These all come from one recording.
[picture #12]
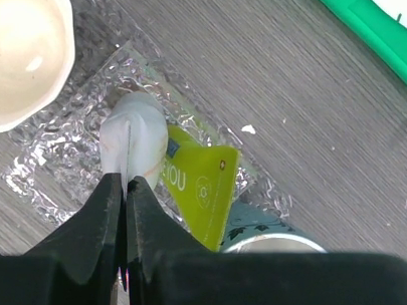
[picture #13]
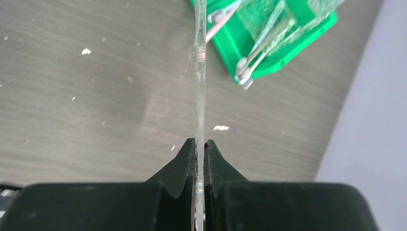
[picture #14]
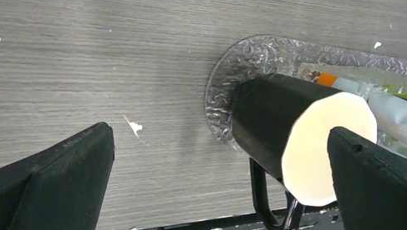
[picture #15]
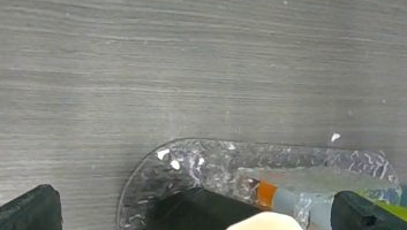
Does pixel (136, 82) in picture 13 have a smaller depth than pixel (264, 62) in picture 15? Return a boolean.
True
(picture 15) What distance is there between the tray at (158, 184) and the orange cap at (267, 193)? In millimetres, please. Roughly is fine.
82 millimeters
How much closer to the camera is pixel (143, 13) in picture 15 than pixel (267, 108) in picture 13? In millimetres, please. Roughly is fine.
73 millimeters
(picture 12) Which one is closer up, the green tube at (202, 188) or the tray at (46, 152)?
The green tube
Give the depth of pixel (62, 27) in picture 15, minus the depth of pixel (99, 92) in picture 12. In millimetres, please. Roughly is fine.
124 millimeters
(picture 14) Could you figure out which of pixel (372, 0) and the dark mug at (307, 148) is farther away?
Pixel (372, 0)
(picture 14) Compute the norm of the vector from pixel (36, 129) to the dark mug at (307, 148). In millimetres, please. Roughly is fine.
201 millimeters
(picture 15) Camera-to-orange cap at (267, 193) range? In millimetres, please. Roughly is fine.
364 millimeters
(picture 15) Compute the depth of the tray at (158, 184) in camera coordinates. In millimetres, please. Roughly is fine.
378 millimeters
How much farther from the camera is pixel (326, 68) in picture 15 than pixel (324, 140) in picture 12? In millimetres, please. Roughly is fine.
101 millimeters
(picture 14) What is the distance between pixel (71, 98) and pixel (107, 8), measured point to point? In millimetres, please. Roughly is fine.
75 millimeters
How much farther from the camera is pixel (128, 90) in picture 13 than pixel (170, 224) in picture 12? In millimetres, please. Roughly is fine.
231 millimeters
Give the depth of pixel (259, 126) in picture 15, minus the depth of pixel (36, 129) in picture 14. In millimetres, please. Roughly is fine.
135 millimeters
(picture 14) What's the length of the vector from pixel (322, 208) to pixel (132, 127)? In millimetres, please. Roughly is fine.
256 millimeters
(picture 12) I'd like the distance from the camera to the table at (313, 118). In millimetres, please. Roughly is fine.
339 millimeters
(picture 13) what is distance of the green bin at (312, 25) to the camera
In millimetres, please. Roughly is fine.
333 millimeters
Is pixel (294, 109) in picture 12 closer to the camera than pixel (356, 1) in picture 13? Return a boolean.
True
